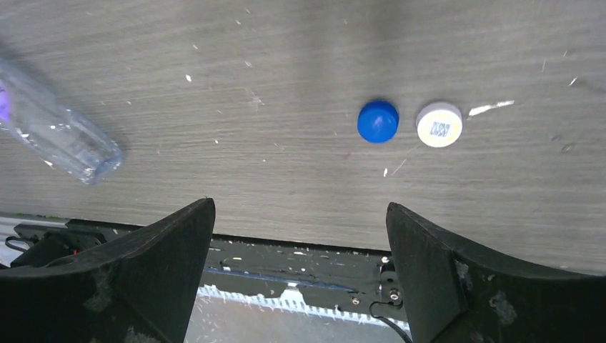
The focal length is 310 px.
To stop the blue cap at column 379, row 118 from being pushed sideways into the nearly plain bottle at column 74, row 146, which side of the blue cap at column 379, row 118 should a stopper go on, left or right, as the camera sees it?
[A] right
[B] left
=> B
Suppose a toss meant for the blue cap at column 379, row 118 hit the nearly plain bottle at column 74, row 146 instead. Did it go wide to the right or left of the target, as seen by the camera?
[A] left
[B] right
=> A
